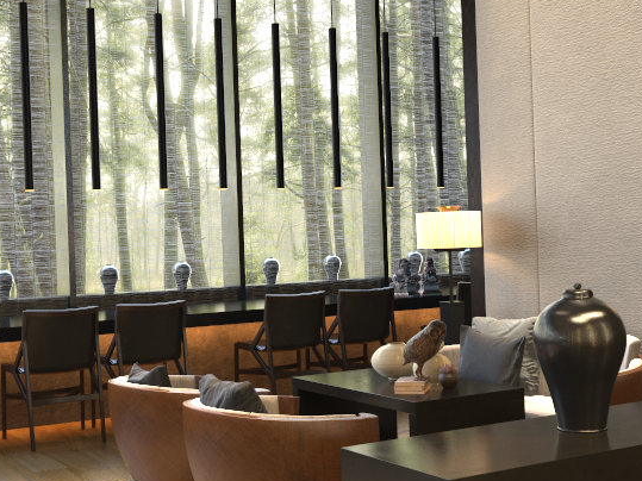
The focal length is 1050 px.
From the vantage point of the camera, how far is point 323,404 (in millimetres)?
5184

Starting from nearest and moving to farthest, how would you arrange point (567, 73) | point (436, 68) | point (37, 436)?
1. point (567, 73)
2. point (37, 436)
3. point (436, 68)

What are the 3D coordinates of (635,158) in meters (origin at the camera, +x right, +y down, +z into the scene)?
(1.57, -0.41, 5.25)

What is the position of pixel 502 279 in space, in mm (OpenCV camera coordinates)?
(1061, 227, 6167)

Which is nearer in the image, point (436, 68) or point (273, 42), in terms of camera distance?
point (273, 42)

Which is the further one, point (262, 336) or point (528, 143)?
point (262, 336)

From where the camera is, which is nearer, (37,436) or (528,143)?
(528,143)

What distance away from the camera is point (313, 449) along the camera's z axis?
11.9 feet

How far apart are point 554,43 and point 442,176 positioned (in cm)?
313

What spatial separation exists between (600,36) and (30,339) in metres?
3.69

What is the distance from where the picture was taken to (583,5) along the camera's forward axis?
5.53m

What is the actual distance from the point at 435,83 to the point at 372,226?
1787 millimetres

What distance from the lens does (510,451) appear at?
10.6 feet

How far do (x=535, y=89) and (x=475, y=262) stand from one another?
1121 mm

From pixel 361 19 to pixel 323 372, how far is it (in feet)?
13.1

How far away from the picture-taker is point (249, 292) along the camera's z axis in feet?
30.4

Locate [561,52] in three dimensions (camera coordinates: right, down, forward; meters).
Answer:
(1.30, -1.01, 5.68)

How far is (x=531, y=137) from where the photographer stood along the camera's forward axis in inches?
233

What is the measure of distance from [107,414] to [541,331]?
448 cm

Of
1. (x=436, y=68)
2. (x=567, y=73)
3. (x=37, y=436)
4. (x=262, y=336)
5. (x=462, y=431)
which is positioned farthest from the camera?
(x=436, y=68)

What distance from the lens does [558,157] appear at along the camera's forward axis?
573cm

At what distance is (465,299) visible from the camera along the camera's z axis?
7.92m

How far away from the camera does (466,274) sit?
34.4 ft
